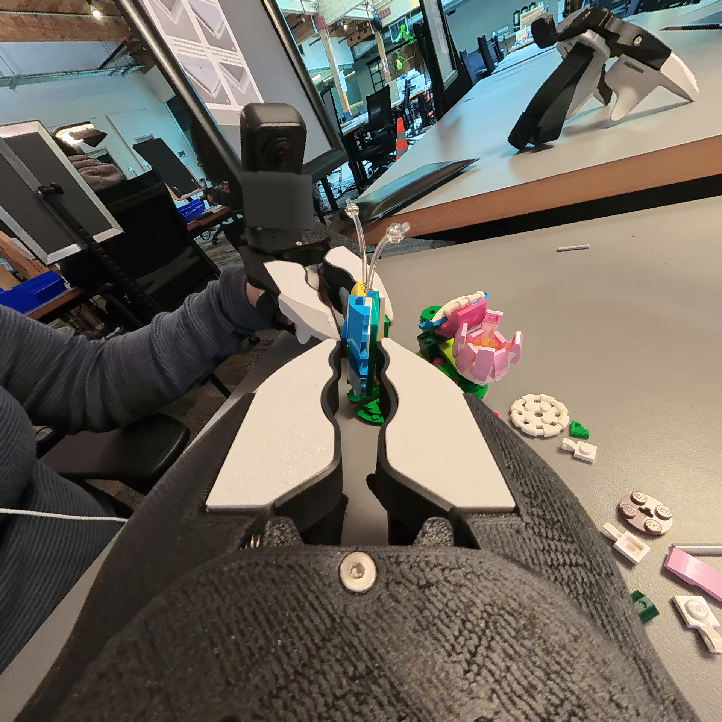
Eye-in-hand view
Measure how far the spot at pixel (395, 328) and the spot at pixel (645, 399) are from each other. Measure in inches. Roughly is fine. 7 in.
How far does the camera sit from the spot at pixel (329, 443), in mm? 78 mm.
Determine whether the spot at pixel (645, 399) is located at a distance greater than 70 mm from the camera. Yes.
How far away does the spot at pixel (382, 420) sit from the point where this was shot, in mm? 208 mm.
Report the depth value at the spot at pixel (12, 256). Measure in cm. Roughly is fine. 256 cm.
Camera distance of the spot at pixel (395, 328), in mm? 287 mm.
